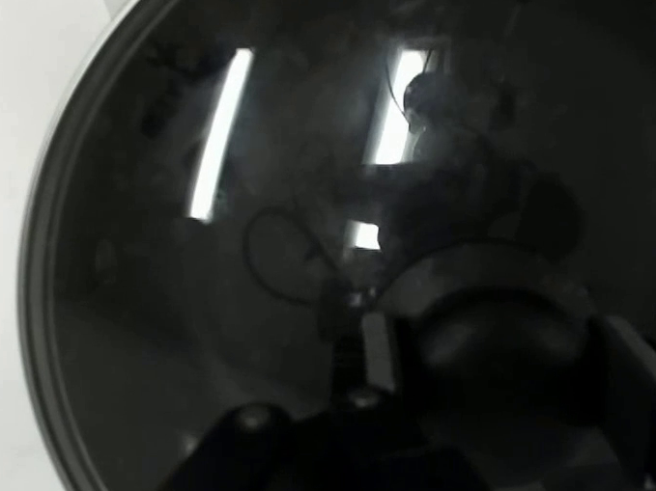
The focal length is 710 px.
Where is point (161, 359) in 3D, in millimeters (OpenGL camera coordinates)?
(-51, -35, -219)

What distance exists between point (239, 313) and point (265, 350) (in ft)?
0.046

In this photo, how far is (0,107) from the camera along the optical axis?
32.1cm

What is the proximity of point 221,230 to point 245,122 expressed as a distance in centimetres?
3.3

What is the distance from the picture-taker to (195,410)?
22.1cm

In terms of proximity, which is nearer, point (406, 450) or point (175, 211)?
point (406, 450)

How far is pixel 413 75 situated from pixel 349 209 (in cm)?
4.3

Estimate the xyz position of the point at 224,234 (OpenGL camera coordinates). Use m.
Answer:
(-0.031, 0.003, -0.217)

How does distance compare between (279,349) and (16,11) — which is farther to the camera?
(16,11)

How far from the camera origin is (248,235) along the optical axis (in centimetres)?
21.6

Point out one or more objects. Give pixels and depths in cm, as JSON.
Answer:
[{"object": "dark knob", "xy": [504, 347], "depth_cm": 14.9}]

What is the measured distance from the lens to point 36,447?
1.136 ft

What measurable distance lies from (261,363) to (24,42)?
19.1 centimetres

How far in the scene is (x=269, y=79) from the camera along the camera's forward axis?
0.685 ft

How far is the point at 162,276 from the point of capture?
0.713 ft

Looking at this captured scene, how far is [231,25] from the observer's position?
0.204m

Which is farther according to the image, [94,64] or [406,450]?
[94,64]

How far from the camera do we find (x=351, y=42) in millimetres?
205
